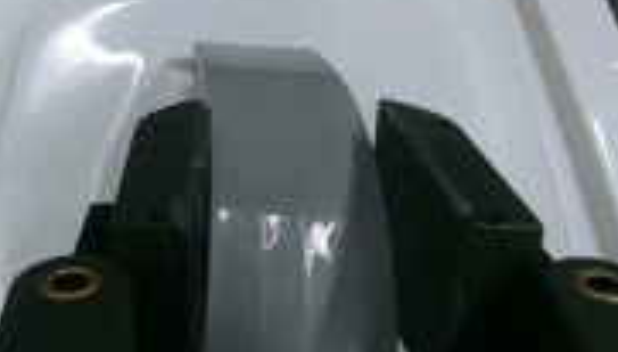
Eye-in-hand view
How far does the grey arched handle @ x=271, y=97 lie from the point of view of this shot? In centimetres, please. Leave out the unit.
10.5
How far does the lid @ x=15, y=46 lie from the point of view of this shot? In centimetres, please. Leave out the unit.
16.8
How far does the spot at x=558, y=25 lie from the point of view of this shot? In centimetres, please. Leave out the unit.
16.8
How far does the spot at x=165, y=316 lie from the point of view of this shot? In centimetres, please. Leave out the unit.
7.5
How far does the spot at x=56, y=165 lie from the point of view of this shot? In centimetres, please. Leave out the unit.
15.6
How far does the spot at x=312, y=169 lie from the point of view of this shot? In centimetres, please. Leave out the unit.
9.4
